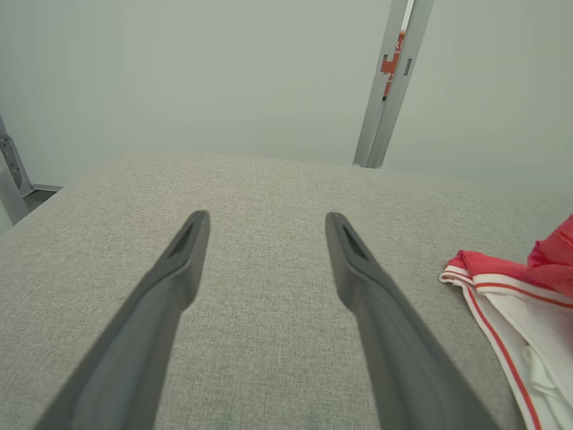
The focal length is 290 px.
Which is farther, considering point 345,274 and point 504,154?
point 504,154

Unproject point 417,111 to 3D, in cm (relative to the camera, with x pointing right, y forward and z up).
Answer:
(30.8, 70.3, 24.4)

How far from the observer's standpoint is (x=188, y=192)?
34.1 centimetres

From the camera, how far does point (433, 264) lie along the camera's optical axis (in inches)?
10.99

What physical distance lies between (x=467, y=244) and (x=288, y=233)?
0.181 meters

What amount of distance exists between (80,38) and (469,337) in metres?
0.874

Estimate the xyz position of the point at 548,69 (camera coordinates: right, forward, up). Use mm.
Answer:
(569, 644, 316)

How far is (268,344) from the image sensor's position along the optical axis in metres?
0.201

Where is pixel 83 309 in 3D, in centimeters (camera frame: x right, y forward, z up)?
(-15.3, 20.4, -7.1)

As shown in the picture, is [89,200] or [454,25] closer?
[89,200]

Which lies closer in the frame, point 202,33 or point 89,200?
point 89,200

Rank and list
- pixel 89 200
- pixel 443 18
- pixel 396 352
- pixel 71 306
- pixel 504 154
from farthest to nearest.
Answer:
pixel 504 154 > pixel 443 18 > pixel 89 200 > pixel 71 306 > pixel 396 352

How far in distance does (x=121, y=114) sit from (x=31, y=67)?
9.59 inches

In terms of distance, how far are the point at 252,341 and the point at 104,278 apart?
0.443 feet

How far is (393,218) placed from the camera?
1.097ft

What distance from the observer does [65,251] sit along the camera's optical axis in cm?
25.0

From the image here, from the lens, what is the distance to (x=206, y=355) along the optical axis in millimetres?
190

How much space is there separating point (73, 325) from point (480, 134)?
86.7cm

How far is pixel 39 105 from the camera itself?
2.265 feet

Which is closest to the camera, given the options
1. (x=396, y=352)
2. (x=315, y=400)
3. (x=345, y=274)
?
(x=396, y=352)

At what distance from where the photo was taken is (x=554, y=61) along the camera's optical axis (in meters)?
0.635

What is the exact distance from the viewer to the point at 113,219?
29.1 cm

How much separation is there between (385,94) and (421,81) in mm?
77
